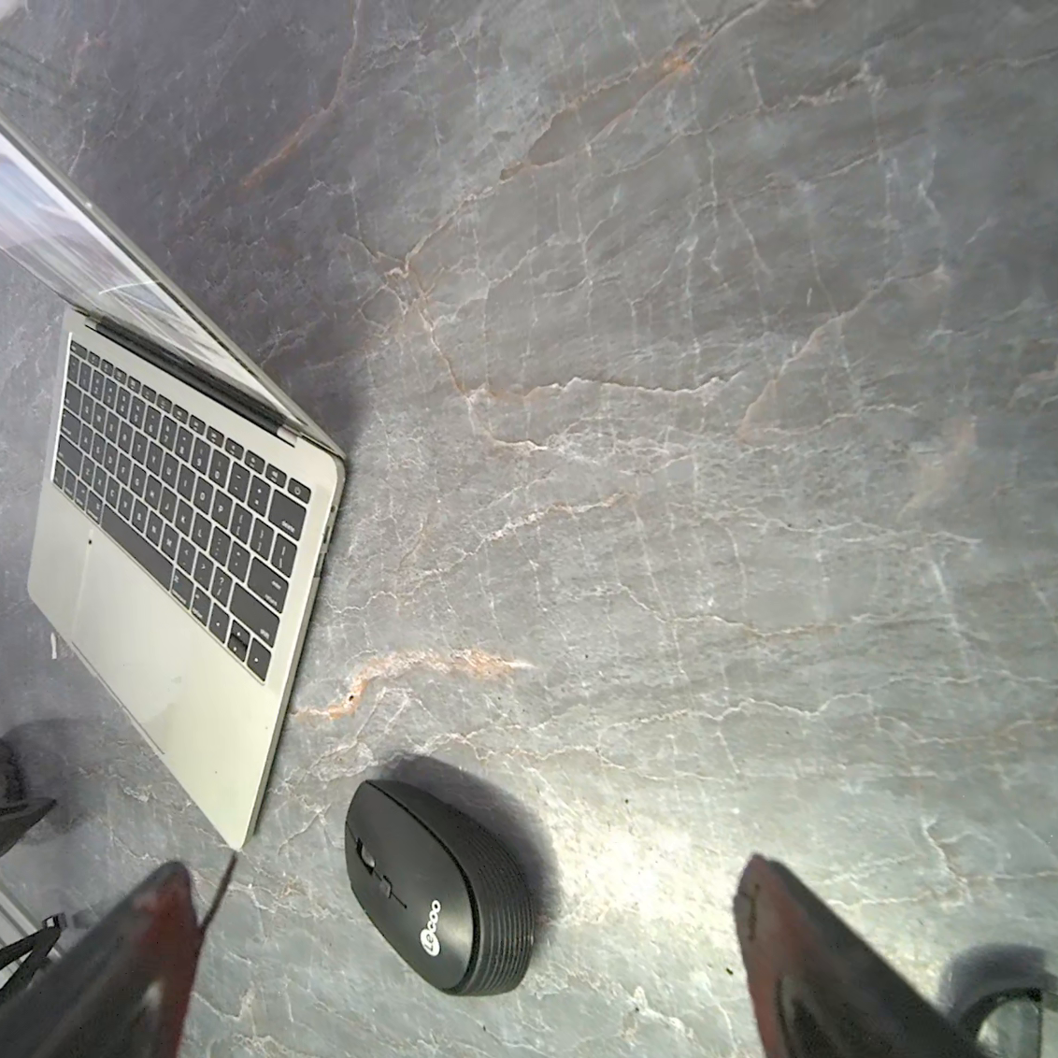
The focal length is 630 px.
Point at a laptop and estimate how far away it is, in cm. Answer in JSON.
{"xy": [193, 473], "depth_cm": 36.4}
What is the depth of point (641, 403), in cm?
21.6
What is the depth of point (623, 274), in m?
0.219
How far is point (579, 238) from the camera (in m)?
0.228
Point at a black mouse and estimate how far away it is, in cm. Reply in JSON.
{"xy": [443, 893], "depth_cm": 23.5}
